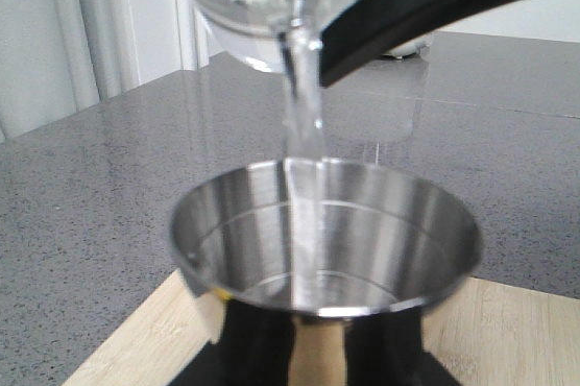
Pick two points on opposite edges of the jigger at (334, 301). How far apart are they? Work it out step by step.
True size ≈ 3.9 cm
Opposite edges: (216, 349), (480, 244)
Size in pixels = √((480 - 216)² + (349 - 244)²) = 284 px
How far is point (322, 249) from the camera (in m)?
0.102
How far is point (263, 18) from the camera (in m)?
0.083
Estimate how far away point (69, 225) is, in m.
0.428
